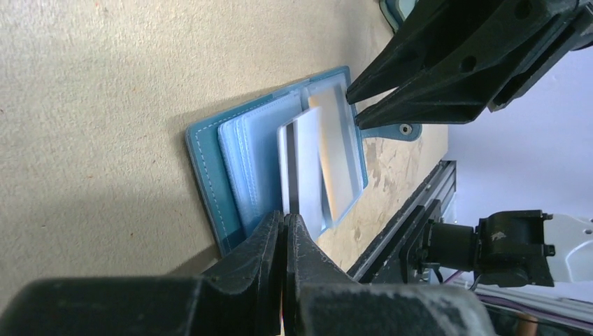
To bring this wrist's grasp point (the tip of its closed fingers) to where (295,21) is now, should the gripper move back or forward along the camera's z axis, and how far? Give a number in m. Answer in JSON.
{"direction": "forward", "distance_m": 0.034}

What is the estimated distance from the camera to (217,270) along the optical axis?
0.256 feet

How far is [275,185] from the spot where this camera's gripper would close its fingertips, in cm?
1.8

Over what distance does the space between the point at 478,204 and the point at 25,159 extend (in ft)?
2.50

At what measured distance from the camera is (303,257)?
3.43 inches

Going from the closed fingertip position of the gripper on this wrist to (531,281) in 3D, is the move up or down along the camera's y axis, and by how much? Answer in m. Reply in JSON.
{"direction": "down", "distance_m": 0.107}

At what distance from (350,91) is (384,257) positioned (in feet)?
0.66

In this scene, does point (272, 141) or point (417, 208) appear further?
point (417, 208)

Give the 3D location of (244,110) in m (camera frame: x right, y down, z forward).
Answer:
(-0.026, -0.027, 0.140)

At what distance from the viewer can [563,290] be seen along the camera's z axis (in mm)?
607

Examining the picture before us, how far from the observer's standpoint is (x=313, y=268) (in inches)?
3.12

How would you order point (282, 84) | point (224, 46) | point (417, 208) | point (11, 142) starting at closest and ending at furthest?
point (11, 142), point (224, 46), point (282, 84), point (417, 208)

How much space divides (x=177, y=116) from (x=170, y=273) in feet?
0.21

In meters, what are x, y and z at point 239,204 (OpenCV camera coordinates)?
(-0.027, 0.015, 0.135)

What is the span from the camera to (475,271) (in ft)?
1.25

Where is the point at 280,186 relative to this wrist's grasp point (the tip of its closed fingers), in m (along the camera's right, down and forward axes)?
(-0.003, -0.016, 0.007)

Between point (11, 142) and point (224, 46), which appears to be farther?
point (224, 46)

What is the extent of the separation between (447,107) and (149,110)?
186 millimetres

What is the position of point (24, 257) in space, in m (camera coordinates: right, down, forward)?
(-0.078, 0.025, 0.085)

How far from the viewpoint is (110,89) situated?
10.1 cm

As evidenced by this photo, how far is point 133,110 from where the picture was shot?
107mm

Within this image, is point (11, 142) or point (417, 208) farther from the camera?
point (417, 208)

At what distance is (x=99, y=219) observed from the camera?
0.328ft

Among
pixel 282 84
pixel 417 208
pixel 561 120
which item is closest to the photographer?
pixel 282 84

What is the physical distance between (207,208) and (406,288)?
11.6 centimetres

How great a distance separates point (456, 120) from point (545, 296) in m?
0.65

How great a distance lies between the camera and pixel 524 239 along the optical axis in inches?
13.78
